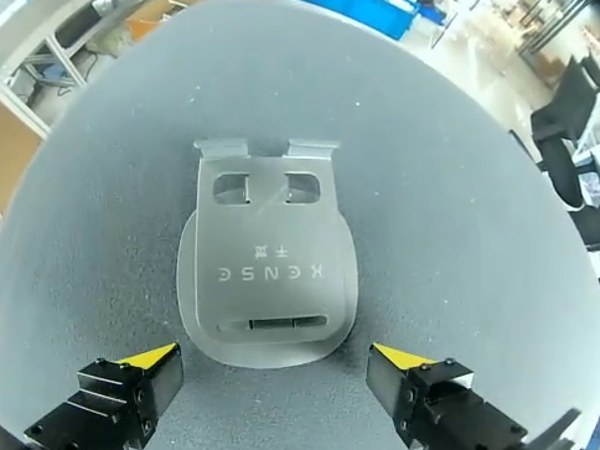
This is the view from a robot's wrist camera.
What gripper opening do I need for the grey metal phone stand @ (263, 275)? Answer in centimeters. Tell me briefly. Answer: 8.6 centimetres, roughly.
